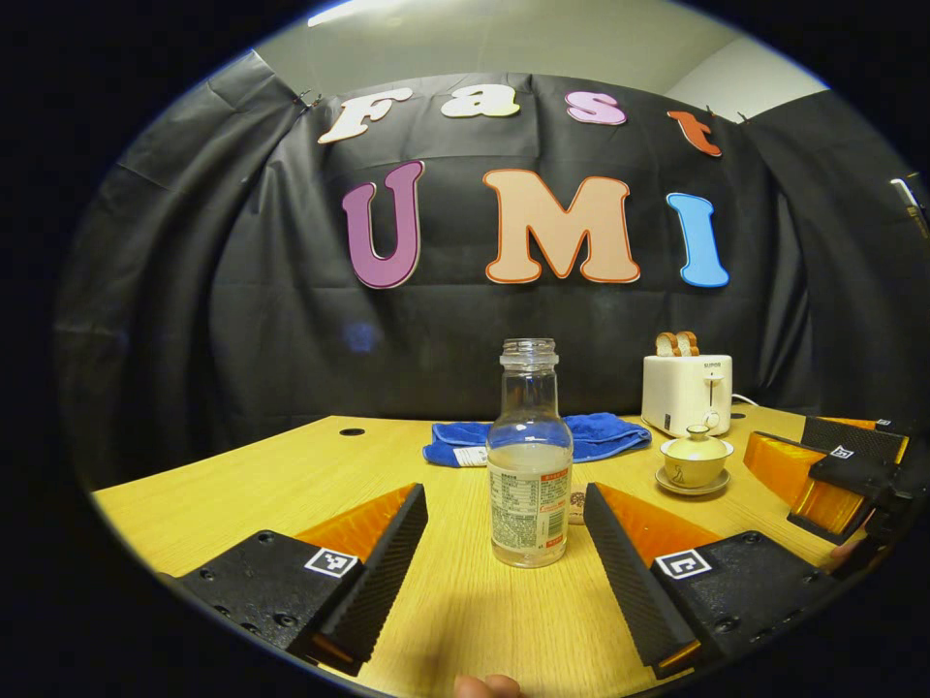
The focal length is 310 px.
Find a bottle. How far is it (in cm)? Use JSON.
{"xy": [528, 437], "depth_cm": 18.1}
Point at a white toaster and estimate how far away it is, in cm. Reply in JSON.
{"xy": [687, 381], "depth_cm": 46.2}
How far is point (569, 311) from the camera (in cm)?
62.5
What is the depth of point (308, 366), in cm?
62.8
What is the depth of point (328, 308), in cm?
61.6
